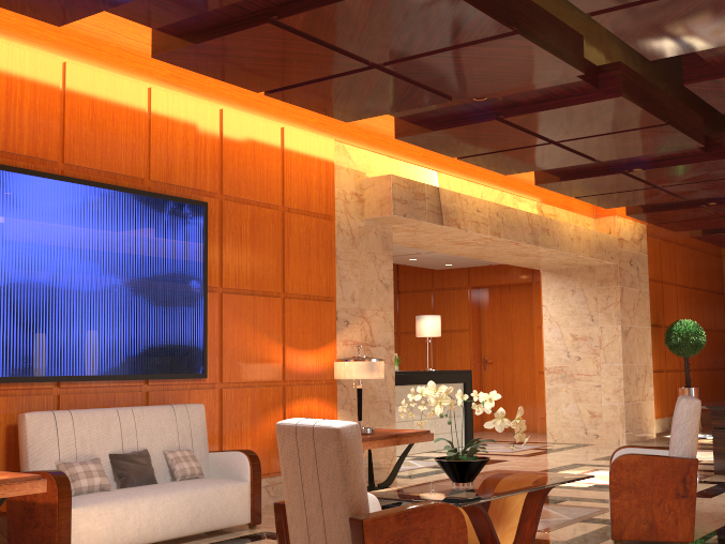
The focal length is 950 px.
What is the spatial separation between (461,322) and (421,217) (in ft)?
25.7

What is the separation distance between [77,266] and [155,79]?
1.76m

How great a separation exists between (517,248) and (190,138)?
588cm

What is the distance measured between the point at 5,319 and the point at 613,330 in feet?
33.9

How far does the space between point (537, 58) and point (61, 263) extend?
3.60 m

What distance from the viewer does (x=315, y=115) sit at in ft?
30.5

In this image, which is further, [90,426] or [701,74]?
[701,74]

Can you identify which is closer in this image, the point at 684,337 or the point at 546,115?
the point at 546,115

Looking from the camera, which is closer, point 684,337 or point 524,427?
point 524,427

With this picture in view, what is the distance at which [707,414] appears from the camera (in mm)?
18847

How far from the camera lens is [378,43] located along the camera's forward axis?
20.2 ft

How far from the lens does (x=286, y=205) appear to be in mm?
8794

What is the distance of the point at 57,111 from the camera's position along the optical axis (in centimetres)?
683

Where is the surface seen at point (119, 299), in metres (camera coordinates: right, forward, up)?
(-1.81, 7.09, -0.20)

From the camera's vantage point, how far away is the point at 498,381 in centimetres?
1752

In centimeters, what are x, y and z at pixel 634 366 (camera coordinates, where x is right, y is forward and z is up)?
(426, 1481, -148)

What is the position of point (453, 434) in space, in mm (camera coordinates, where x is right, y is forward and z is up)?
(1346, 14014, -2398)

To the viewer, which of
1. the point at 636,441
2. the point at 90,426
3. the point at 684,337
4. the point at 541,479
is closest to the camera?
the point at 541,479

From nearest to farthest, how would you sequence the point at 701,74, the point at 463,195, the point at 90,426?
the point at 90,426 < the point at 701,74 < the point at 463,195

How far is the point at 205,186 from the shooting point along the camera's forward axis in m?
7.96

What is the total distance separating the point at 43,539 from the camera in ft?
19.0

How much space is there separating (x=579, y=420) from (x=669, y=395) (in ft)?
10.2

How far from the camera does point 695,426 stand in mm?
6226
